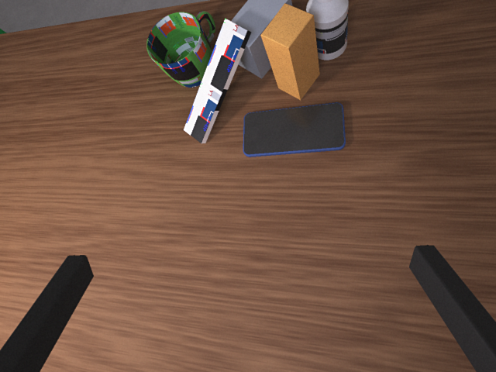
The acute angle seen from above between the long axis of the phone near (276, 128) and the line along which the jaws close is 3°.
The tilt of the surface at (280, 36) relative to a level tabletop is 0°.
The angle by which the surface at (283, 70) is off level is 90°.
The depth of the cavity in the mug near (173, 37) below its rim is 7 cm.
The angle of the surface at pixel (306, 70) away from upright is 0°.
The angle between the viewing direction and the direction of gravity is 21°.
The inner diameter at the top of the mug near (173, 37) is 9 cm.
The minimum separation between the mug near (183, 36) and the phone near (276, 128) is 10 cm.
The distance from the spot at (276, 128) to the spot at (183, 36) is 23 cm.
